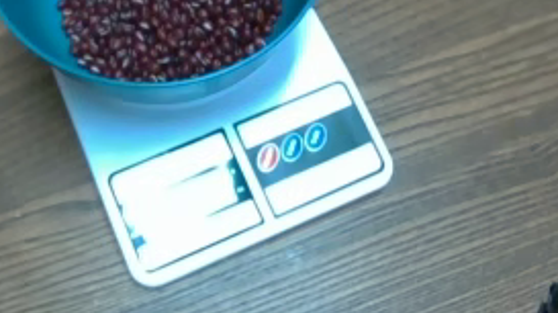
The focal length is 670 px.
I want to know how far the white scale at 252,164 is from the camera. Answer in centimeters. 35.9
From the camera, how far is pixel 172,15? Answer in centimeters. 35.1
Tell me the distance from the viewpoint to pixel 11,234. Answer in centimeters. 35.4
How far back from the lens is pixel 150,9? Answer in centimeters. 35.1
